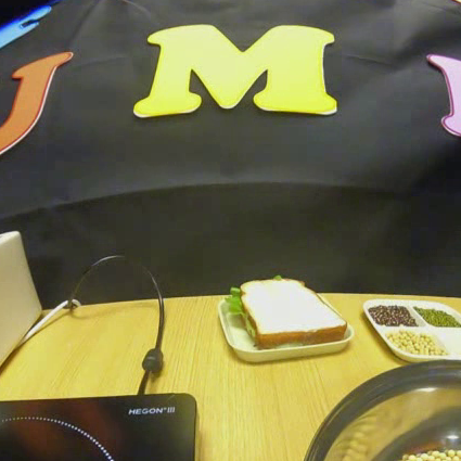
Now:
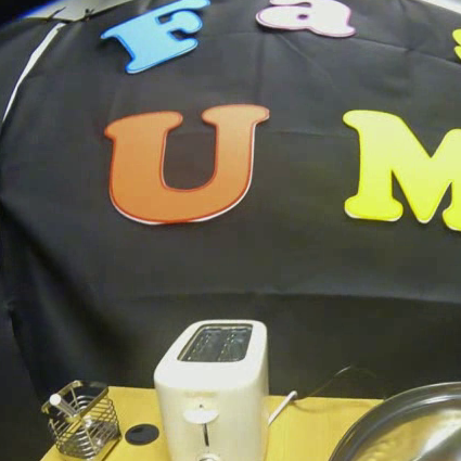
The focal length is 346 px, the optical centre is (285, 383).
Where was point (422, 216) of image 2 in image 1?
[226, 102]
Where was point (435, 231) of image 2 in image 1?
[247, 116]
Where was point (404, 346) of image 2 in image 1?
[209, 243]
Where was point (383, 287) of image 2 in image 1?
[175, 179]
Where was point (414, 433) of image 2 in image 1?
moved
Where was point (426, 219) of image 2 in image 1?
[232, 104]
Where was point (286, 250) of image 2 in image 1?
[70, 161]
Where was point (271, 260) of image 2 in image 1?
[56, 175]
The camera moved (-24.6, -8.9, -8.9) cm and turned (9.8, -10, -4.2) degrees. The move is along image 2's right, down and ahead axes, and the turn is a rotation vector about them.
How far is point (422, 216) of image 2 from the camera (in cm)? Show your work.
In image 1: (226, 102)
Lens distortion: too large to triangulate
Depth ≈ 54.7 cm
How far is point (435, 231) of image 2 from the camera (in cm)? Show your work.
In image 1: (247, 116)
Lens distortion: too large to triangulate
Depth ≈ 55.6 cm
